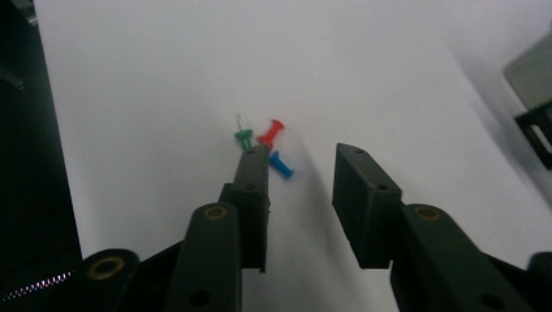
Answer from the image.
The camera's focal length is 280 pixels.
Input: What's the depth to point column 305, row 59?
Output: Point column 305, row 59 is at a depth of 14.6 centimeters.
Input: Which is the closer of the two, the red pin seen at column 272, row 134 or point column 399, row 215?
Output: Between the red pin seen at column 272, row 134 and point column 399, row 215, the one that comes first in depth is point column 399, row 215.
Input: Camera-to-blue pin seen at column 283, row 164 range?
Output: From where the picture was taken, the blue pin seen at column 283, row 164 is about 13.0 centimeters away.
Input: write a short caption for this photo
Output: a black gripper hovers over three colourful push pins on a white surface.
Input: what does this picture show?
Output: it shows an open robot gripper above a white surface with a green, a red and a blue push pin lying on it.
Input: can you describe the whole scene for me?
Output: a black two-fingered gripper reaches in from the bottom over a plain white surface. a green, a red and a blue push pin lie close together near the left finger. there's a dark area along the left side and part of a grey and black object at the right edge.
